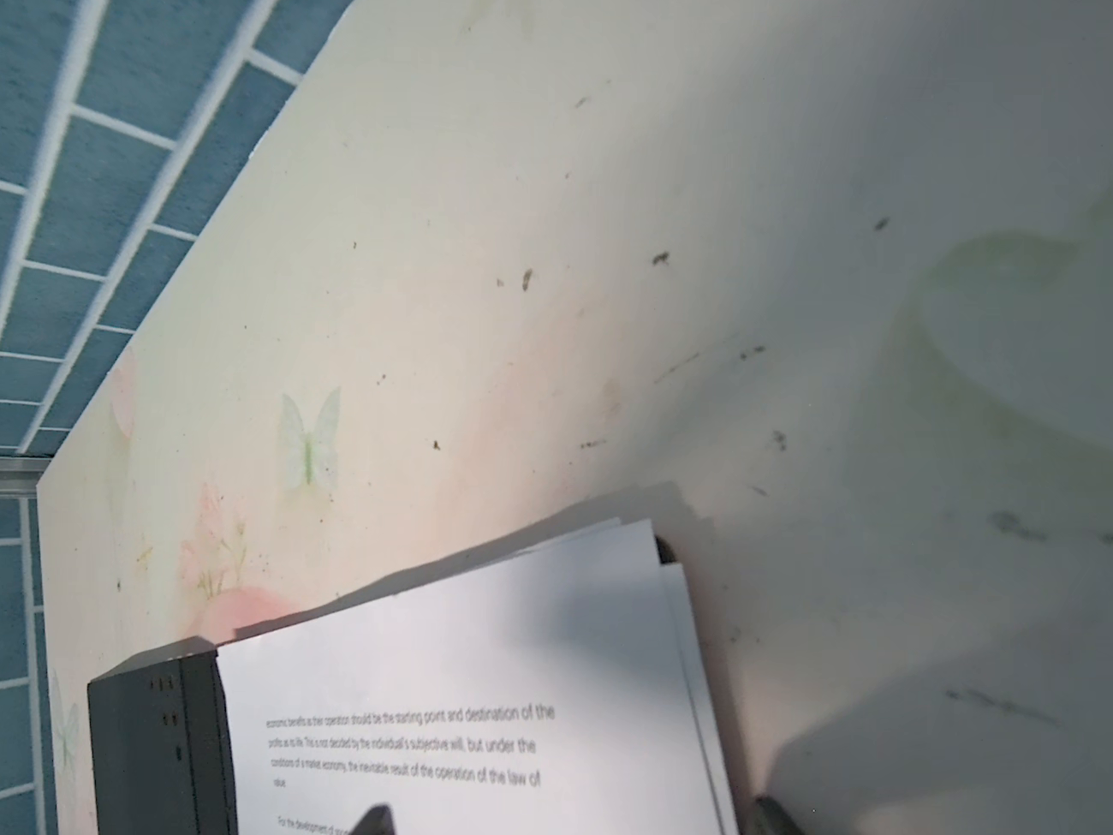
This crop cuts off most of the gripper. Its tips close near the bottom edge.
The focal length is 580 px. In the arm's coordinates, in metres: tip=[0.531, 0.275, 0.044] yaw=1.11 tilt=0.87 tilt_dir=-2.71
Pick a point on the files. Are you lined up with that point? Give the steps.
Files: at (527, 676)
Spot straight below the gripper: (623, 787)
Offset right in the image ≈ -0.024 m
Offset up in the image ≈ 0.016 m
Image right, in the arm's axes = (cos(yaw), sin(yaw)) = (cos(1.11), sin(1.11)) = (0.445, 0.896)
Image up, in the arm's axes = (-sin(yaw), cos(yaw)) = (-0.896, 0.445)
Move = offset right * image right + offset up * image up = -0.024 * (0.445, 0.896) + 0.016 * (-0.896, 0.445) = (-0.025, -0.014) m
Goal = tip + move = (0.531, 0.275) + (-0.025, -0.014) = (0.506, 0.261) m
Distance to move = sqrt((-0.025)^2 + (-0.014)^2) = 0.029 m
Lined up (within 0.02 m)? 0.029 >= 0.02, so no
